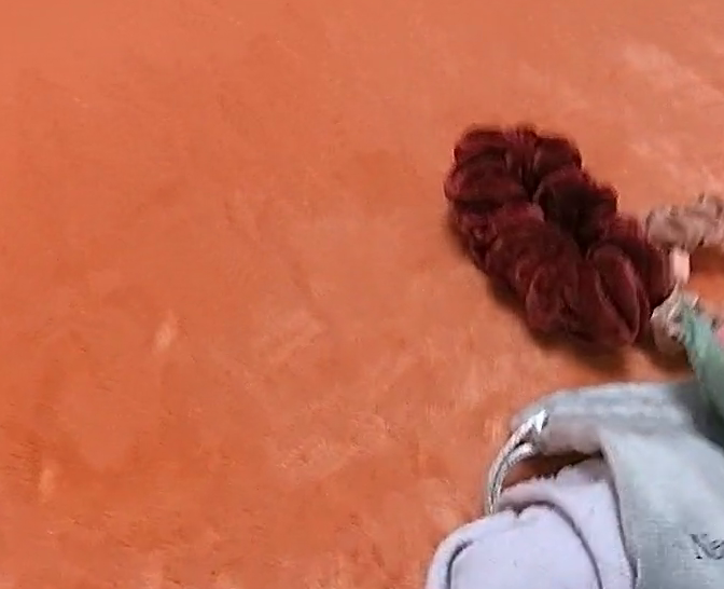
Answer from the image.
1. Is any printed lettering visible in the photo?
Yes, a few dark letters can be seen at the right edge.
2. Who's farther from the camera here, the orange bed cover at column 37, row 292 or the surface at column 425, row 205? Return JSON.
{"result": "surface at column 425, row 205"}
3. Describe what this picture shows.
A dark red scrunchie lies on a soft orange plush surface, with pale grey and lavender fabric items at the lower right and part of a beige and green object at the right edge.
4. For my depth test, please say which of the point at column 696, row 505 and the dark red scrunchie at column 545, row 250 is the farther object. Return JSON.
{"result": "dark red scrunchie"}
